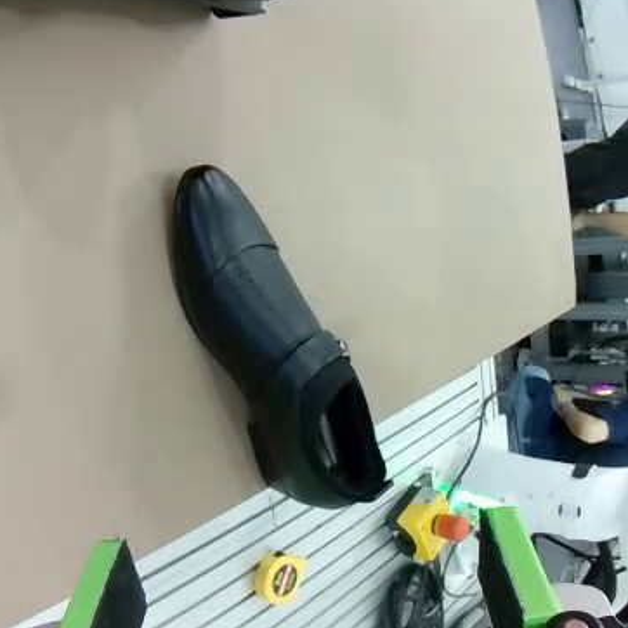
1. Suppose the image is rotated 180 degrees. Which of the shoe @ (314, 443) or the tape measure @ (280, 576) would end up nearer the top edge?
the tape measure
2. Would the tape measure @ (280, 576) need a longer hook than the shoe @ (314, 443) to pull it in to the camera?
yes
